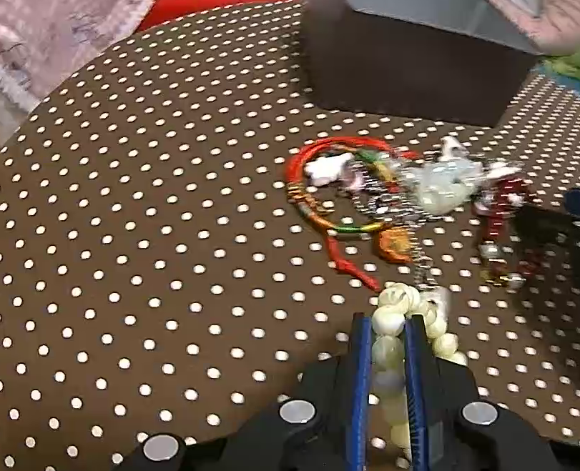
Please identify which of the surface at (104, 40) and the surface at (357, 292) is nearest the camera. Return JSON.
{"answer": "surface at (357, 292)"}
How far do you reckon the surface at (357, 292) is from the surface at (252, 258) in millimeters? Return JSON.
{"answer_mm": 47}
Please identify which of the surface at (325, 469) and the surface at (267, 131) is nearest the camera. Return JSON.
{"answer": "surface at (325, 469)"}
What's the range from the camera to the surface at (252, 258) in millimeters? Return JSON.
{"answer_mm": 184}
